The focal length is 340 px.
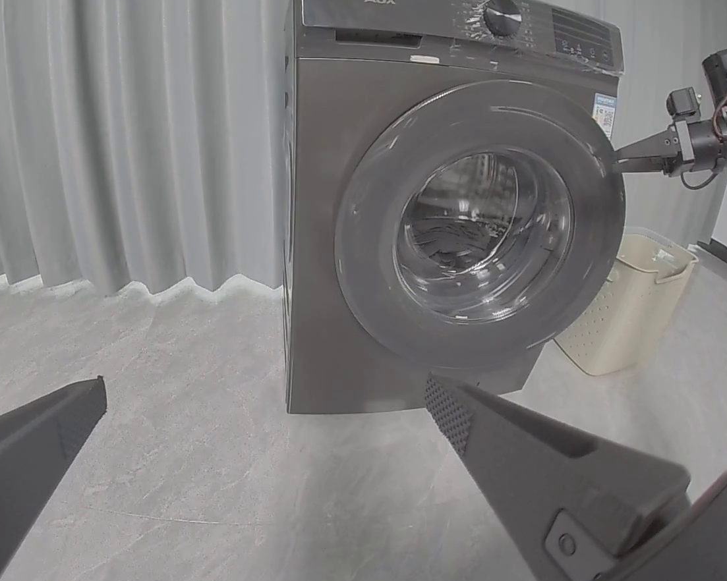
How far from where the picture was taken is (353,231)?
504 mm

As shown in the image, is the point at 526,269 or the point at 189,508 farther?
the point at 526,269

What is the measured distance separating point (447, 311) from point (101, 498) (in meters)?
0.746

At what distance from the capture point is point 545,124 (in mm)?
516

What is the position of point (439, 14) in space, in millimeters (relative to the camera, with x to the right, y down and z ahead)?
(129, -356, 375)

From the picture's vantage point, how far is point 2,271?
83.7 cm

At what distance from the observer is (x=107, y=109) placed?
0.684 metres

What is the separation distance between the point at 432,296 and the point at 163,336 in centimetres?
74.1

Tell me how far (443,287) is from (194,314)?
0.744 metres

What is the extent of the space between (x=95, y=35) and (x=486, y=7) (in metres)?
0.973

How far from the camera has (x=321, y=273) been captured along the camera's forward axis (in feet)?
1.843

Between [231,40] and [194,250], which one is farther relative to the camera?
[194,250]

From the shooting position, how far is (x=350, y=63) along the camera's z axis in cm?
39.0

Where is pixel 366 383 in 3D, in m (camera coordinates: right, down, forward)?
(0.010, 0.193, 0.738)

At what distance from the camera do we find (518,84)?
0.463 m

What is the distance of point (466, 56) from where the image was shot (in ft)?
1.376

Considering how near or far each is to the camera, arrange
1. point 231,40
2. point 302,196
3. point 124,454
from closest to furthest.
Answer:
1. point 302,196
2. point 124,454
3. point 231,40
